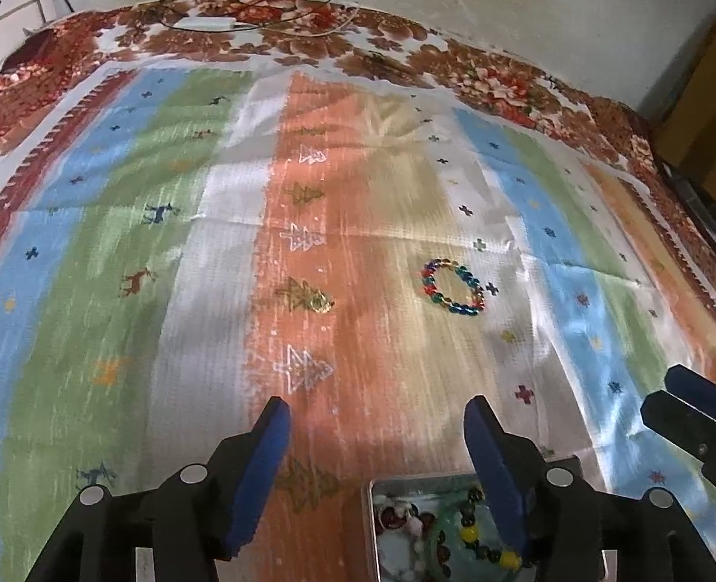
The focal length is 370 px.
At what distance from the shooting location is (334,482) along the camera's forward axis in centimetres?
21.4

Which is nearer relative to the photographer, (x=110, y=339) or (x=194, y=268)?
(x=110, y=339)

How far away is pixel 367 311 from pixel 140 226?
227 mm

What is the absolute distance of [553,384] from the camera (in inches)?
11.92

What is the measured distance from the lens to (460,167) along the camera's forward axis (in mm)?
496

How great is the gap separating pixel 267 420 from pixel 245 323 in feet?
0.56

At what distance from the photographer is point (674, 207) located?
772 millimetres

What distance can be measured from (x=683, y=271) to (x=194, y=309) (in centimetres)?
89.4

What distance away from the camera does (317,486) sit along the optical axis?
0.687 ft

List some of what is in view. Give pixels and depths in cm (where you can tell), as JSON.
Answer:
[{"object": "multicoloured bead bracelet", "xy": [454, 287]}, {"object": "striped cloth", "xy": [88, 290], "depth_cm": 24.7}, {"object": "small metal tin", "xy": [370, 554], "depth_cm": 13.7}]

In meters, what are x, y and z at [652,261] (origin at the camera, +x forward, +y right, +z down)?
(0.545, 0.564, -0.068)

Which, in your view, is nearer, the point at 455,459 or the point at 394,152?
the point at 455,459

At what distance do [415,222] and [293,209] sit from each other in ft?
0.42

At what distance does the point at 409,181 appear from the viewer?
443 mm

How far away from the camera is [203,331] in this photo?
0.834ft

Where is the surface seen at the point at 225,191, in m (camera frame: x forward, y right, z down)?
(0.354, -0.136, -0.103)

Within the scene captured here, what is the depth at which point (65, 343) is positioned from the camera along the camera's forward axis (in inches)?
8.42

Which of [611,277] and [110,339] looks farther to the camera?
[611,277]
